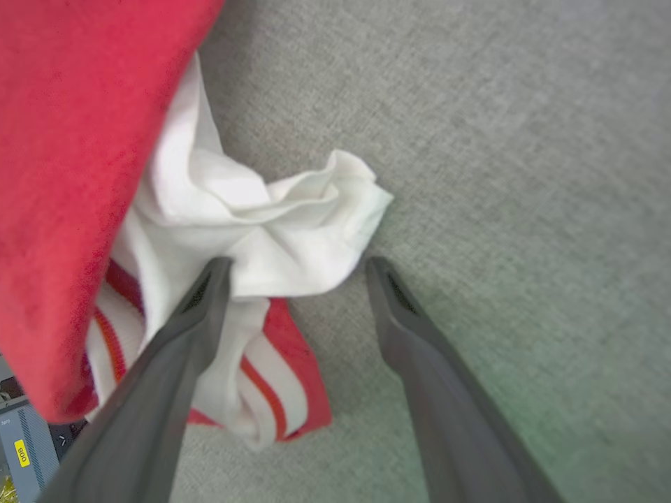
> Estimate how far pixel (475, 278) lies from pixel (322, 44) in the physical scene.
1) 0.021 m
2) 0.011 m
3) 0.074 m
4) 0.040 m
3
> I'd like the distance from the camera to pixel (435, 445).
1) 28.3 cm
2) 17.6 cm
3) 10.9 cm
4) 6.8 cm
4
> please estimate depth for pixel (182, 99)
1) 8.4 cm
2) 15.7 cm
1
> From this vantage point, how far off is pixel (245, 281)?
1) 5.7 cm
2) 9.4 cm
2
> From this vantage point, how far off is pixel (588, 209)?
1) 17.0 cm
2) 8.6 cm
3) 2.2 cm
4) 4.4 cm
2
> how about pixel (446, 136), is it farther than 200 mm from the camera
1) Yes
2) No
2
